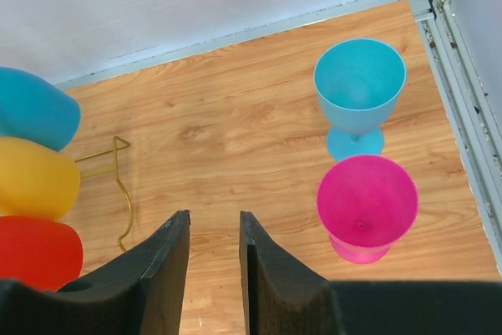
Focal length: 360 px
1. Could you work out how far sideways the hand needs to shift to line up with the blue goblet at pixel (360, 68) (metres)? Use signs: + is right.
+0.147
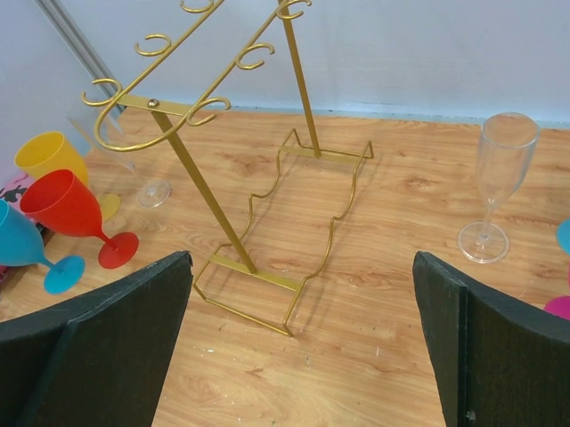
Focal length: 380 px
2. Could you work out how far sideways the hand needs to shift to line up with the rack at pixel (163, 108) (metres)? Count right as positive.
-0.115
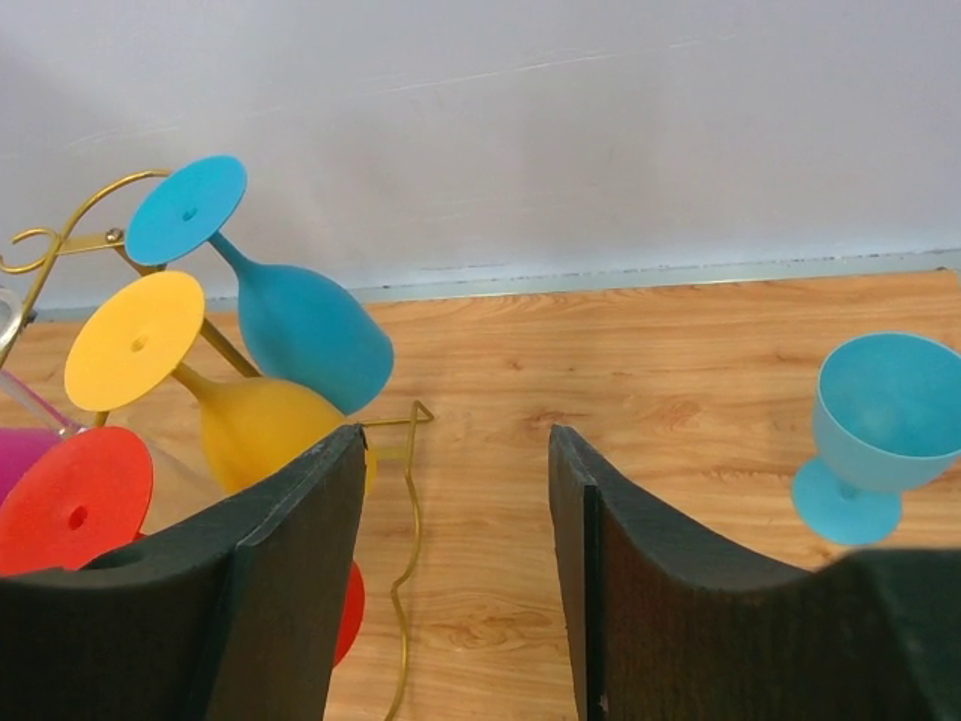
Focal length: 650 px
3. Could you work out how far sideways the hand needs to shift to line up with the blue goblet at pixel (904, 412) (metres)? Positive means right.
+0.276
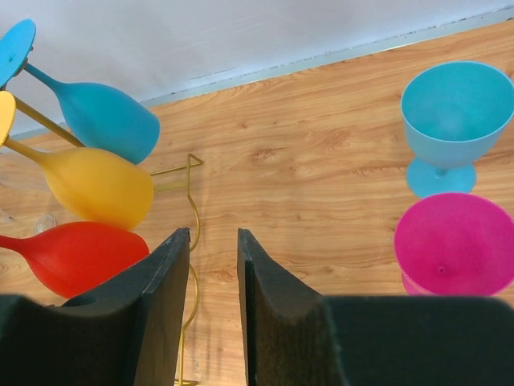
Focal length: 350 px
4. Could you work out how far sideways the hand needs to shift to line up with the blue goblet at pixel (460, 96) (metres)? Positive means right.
+0.232
